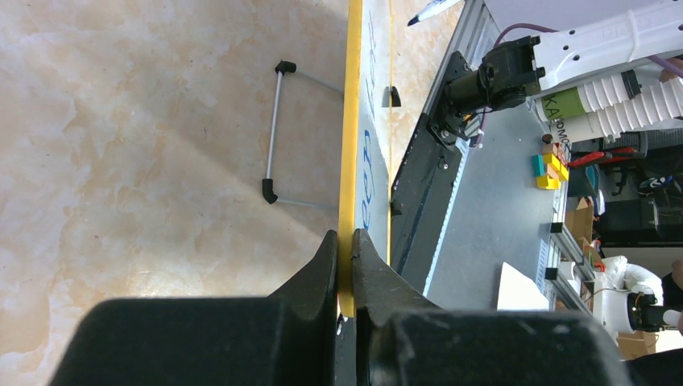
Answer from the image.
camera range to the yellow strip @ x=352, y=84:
154 millimeters.
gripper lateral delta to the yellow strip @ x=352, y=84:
Right 2 millimeters.
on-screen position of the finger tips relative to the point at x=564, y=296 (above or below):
Above.
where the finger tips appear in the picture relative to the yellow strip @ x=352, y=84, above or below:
Below.
